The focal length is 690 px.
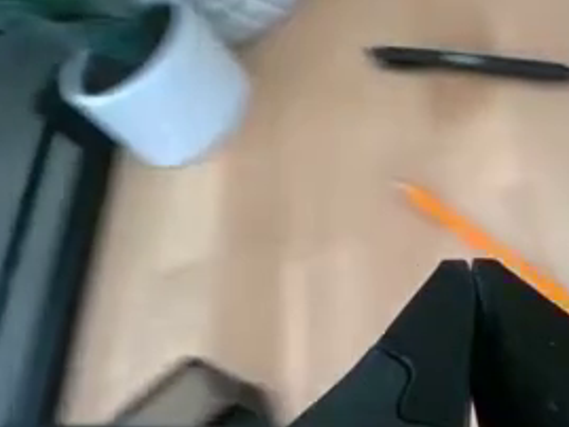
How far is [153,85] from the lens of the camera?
0.443m

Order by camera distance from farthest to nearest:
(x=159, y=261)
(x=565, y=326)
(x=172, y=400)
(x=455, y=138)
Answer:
1. (x=159, y=261)
2. (x=455, y=138)
3. (x=172, y=400)
4. (x=565, y=326)

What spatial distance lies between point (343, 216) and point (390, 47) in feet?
0.400

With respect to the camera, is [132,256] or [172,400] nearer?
[172,400]

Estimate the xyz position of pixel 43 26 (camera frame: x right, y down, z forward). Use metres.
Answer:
(-0.138, -0.110, 0.418)

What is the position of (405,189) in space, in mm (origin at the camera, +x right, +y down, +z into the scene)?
(67, -13, 372)

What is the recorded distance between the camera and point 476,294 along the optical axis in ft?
0.294

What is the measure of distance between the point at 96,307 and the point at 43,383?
0.054 m

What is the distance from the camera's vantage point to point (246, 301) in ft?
1.291

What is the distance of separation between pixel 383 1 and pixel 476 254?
0.225 metres

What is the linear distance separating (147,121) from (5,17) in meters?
0.100

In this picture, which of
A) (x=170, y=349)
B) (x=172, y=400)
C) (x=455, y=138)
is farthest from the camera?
(x=170, y=349)

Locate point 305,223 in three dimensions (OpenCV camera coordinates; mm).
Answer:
(14, 5, 401)

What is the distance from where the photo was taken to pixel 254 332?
378 millimetres

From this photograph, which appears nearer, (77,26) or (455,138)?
(455,138)

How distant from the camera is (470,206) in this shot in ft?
1.133

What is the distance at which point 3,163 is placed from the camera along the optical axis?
2455 millimetres

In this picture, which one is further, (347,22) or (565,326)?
(347,22)

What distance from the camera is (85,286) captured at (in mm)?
475

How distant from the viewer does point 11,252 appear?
7.039 feet

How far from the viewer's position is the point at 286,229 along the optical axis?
40.6cm

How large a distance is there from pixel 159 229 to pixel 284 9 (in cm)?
19.2

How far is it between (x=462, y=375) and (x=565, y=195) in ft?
0.914
